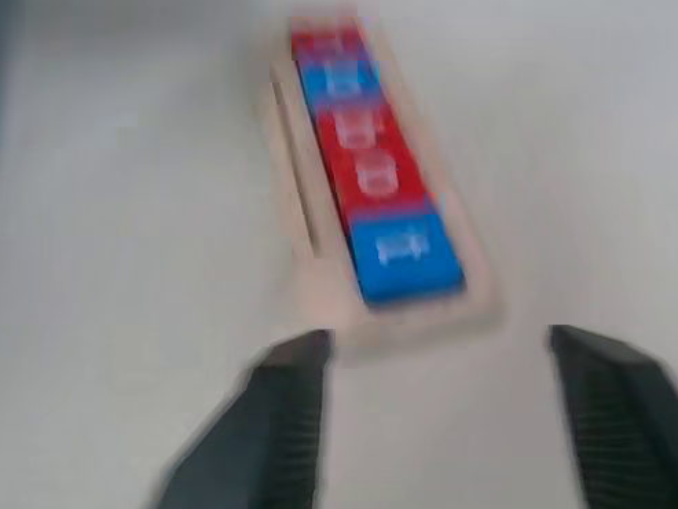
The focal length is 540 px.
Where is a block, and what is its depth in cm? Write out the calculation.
Location: (403, 253)
Edges: (357, 264), (452, 248)
Size in pixels = sqrt((452 - 357)**2 + (264 - 248)**2) = 96 px
Physical size ~ 3.4 cm
Depth = focal length * physical size / size in pixels = 540 * 3.4 / 96 = 19.1 cm
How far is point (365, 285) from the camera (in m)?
0.182
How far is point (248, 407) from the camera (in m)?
0.072
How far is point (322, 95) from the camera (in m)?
0.230
